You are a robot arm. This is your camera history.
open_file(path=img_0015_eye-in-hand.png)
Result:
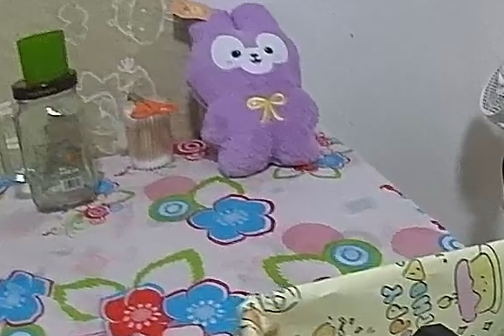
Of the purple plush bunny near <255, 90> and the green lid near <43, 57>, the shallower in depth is the green lid.
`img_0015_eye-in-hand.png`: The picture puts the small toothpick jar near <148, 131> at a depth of 0.594 metres.
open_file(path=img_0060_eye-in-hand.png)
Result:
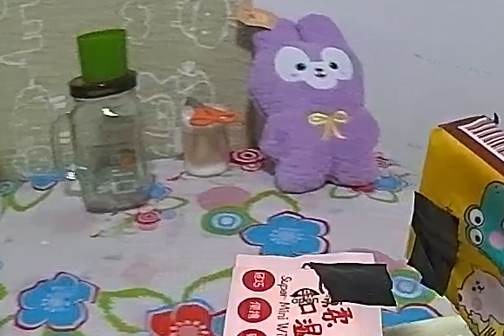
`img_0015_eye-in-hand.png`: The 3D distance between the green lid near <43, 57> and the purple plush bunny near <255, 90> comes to 0.232 metres.
